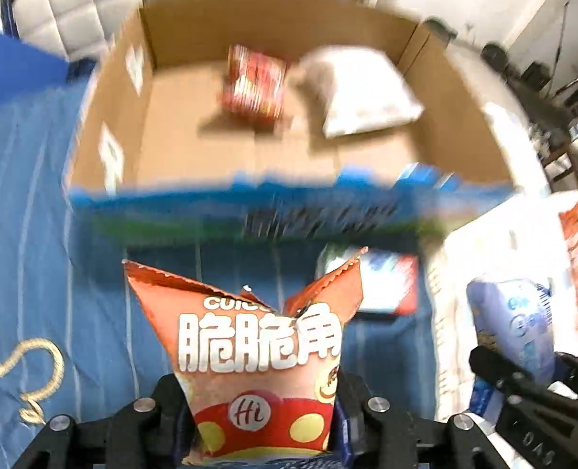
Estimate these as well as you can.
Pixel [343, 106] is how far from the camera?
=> Depth: 11.2in.
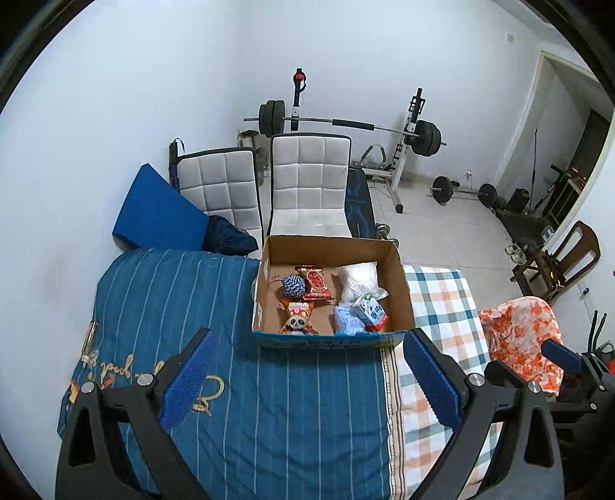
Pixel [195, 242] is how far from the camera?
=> Depth: 36.8in.
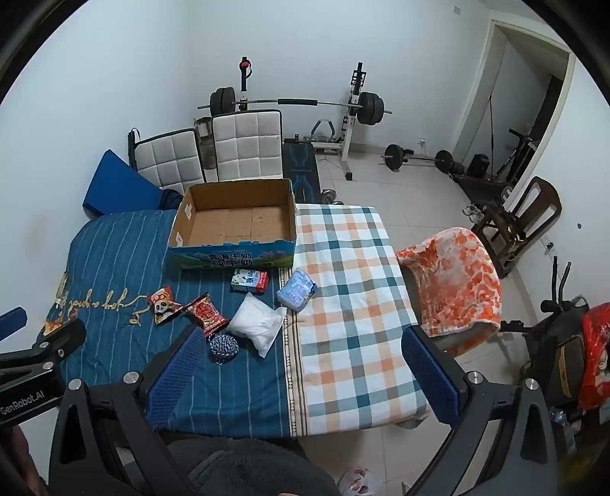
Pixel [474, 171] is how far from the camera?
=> Depth: 96.3in.
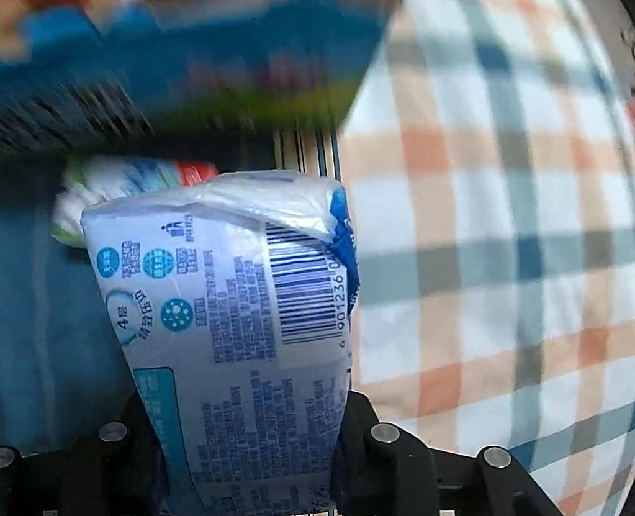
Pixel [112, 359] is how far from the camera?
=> Depth: 8.1in.
